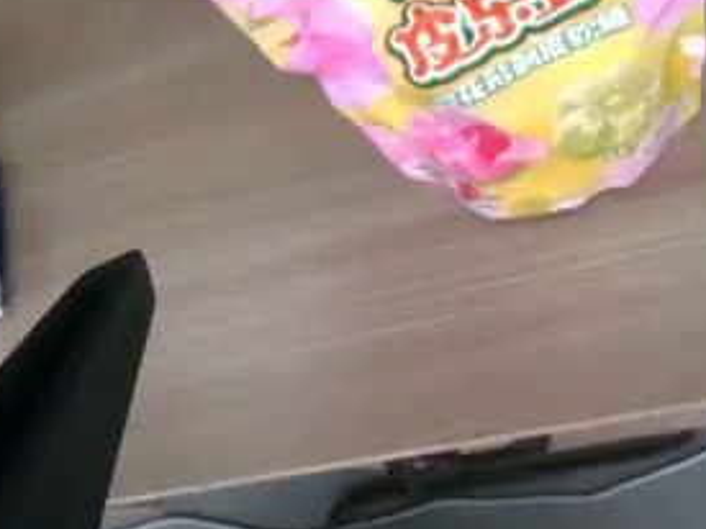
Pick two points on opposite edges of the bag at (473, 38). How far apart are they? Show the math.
Real span ≈ 17.9 cm
Opposite edges: (252, 38), (704, 38)
Apparent span = 704 − 252 = 452 px
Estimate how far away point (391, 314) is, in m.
0.436
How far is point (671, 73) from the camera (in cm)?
34.4
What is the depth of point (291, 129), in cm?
47.5
